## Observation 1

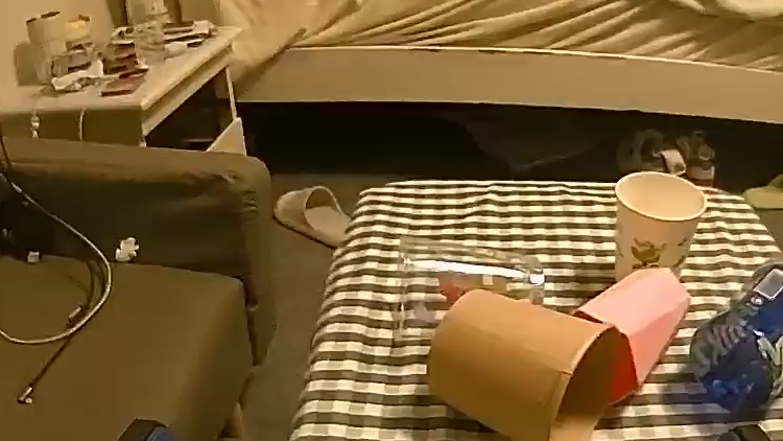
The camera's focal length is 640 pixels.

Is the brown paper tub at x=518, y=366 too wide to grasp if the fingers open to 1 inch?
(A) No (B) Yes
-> B
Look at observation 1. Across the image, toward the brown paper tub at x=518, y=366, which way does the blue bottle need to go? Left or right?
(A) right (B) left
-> B
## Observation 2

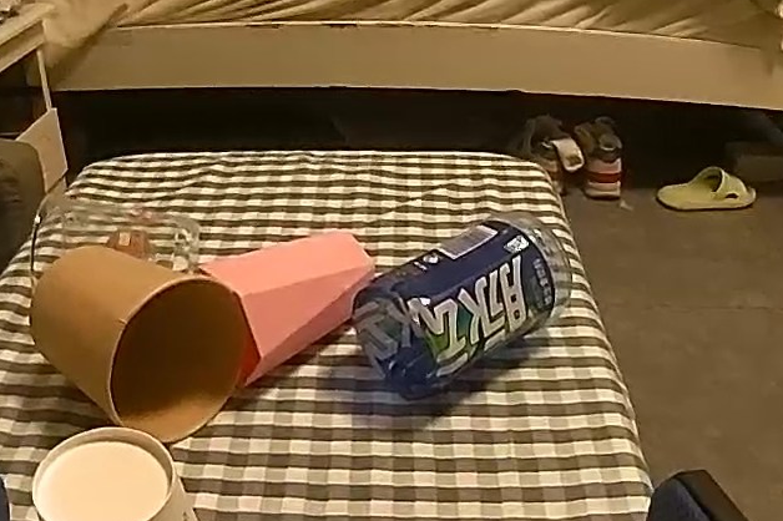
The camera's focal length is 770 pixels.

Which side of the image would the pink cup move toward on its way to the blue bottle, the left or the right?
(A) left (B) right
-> B
